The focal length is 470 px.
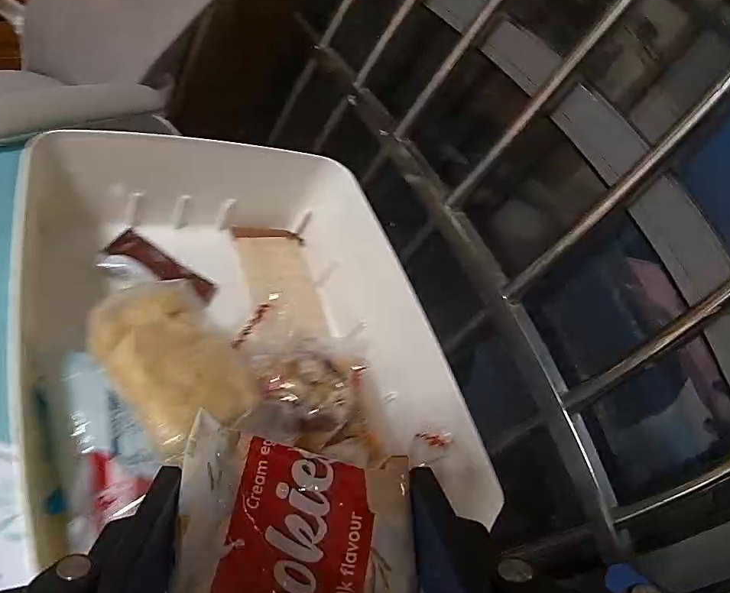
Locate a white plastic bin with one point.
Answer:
[438, 377]

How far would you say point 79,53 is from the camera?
563mm

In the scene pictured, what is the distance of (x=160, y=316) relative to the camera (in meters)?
0.21

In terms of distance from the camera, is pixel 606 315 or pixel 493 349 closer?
pixel 606 315

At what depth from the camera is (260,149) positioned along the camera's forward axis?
1.121 ft

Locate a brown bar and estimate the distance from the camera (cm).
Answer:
(160, 263), 31.7 cm

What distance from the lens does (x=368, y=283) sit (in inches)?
14.20

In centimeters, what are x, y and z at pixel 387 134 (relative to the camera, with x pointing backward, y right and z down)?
(-55.7, 3.2, -19.9)

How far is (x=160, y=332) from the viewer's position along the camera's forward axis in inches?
8.02

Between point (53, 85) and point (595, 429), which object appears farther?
point (53, 85)

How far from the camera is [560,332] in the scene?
42.2 centimetres

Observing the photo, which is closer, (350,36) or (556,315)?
(556,315)

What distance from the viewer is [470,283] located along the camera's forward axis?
48.2 centimetres

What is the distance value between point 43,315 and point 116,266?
6.7 centimetres

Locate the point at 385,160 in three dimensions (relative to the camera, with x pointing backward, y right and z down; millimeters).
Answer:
(-569, 29, -169)

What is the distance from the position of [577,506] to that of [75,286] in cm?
46.3

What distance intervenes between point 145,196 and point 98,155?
0.180 feet

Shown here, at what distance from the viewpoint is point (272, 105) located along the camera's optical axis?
767 mm

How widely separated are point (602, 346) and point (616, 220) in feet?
0.37
